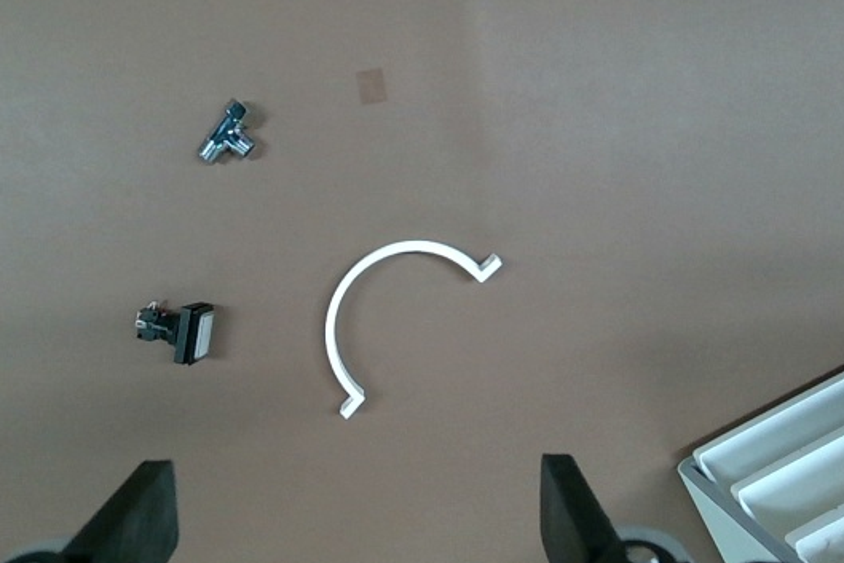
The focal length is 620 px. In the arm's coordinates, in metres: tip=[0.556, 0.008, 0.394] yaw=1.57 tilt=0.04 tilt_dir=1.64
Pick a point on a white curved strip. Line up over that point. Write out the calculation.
White curved strip: at (482, 270)
Going straight down, the gripper lands at: (370, 268)
Offset right in the picture ≈ 0.099 m
Offset up in the picture ≈ -0.002 m
Picture right, in the arm's axes = (cos(yaw), sin(yaw)) = (cos(1.57), sin(1.57)) = (0.001, 1.000)
Picture up, in the arm's axes = (-sin(yaw), cos(yaw)) = (-1.000, 0.001)
Move = offset right × picture right + offset up × picture up = 0.099 × (0.001, 1.000) + (-0.002) × (-1.000, 0.001) = (0.002, 0.099) m
Goal = tip + move = (0.556, 0.008) + (0.002, 0.099) = (0.558, 0.107) m
Distance to move = √(0.002² + 0.099²) = 0.099 m
Lined up already (within 0.02 m)? 0.099 ≥ 0.02, so no
